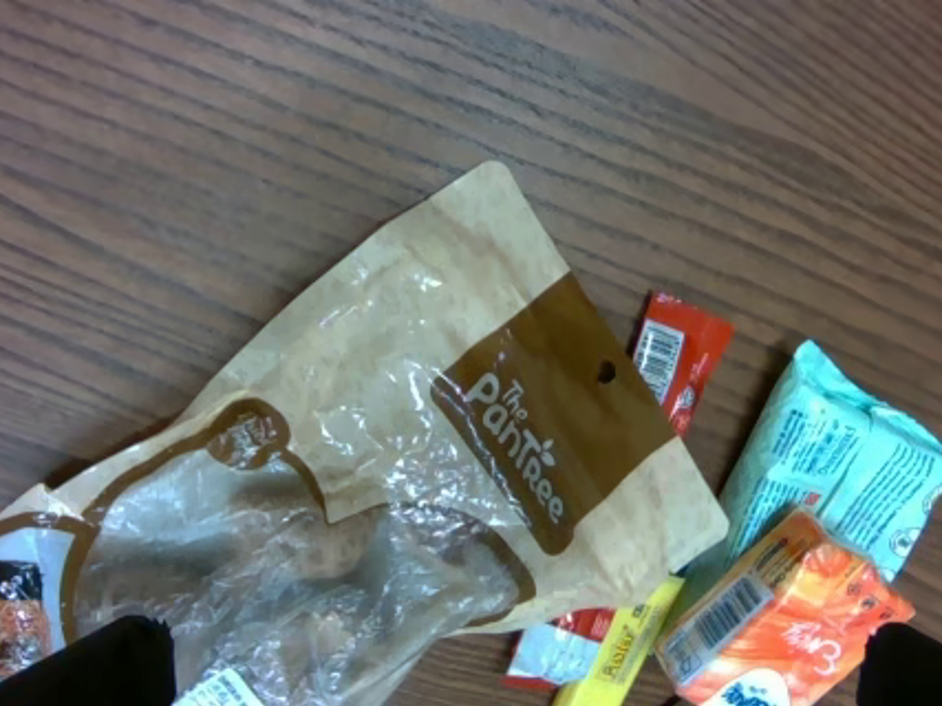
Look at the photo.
- Should the hand be moved left or right to match up with the red packet at (682, 340)?
= right
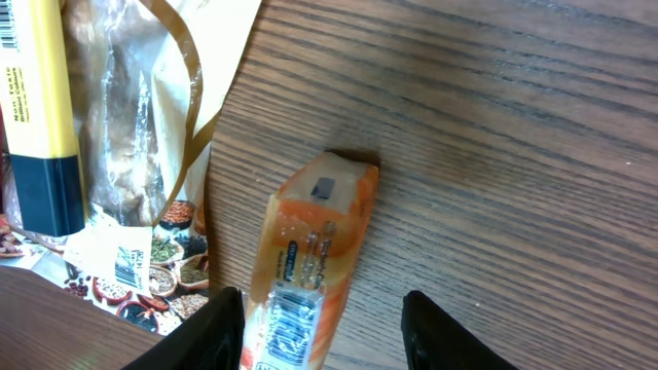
- Should the hand be moved left or right to match up with the yellow marker?
= left
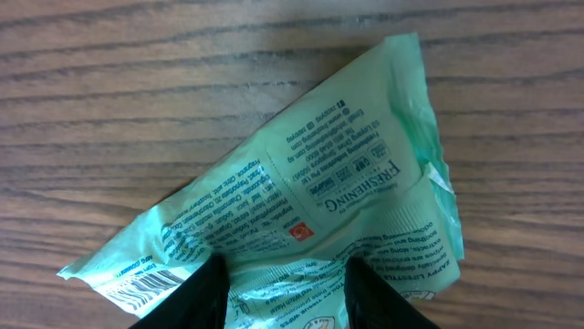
- Should the hand be moved left or right to match up with the packet?
= right
